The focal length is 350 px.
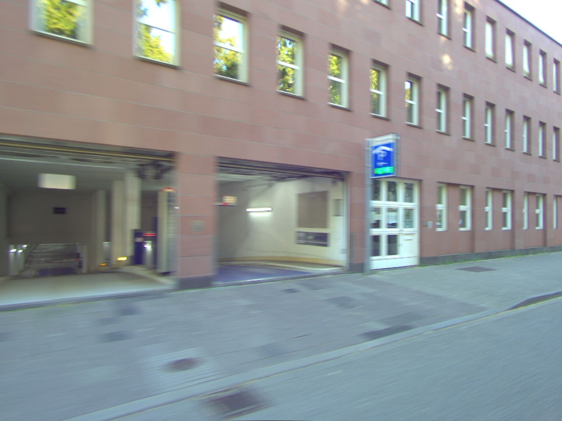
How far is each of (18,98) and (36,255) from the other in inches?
1687

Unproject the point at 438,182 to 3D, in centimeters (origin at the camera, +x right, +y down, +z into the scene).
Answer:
(516, -89, 1149)

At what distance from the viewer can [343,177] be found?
926cm

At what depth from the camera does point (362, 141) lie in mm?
9209

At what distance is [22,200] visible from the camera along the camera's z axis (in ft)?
72.0

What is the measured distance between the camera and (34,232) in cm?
2227

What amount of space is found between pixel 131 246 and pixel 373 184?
331 inches

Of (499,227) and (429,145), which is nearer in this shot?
(429,145)

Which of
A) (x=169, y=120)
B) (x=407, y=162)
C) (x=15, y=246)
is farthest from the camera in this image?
(x=15, y=246)

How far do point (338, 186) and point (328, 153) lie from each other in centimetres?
130

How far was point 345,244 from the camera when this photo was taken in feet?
29.5

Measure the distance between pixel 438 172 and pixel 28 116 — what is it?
10623 millimetres

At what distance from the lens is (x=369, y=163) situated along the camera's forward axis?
28.8 ft

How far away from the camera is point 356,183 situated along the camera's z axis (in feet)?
29.7

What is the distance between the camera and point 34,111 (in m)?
5.15

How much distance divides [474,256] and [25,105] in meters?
13.2

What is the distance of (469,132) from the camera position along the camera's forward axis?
12.4 metres

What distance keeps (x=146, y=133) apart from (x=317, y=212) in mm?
5539

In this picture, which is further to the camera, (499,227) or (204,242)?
(499,227)

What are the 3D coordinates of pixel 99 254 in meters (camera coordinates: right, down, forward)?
(-10.14, 2.37, 19.03)

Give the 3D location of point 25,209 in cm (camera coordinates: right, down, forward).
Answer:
(-1654, -8, 2201)

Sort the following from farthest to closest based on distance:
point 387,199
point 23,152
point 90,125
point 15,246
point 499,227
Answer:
point 15,246, point 499,227, point 387,199, point 23,152, point 90,125

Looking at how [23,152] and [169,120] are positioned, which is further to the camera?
[23,152]
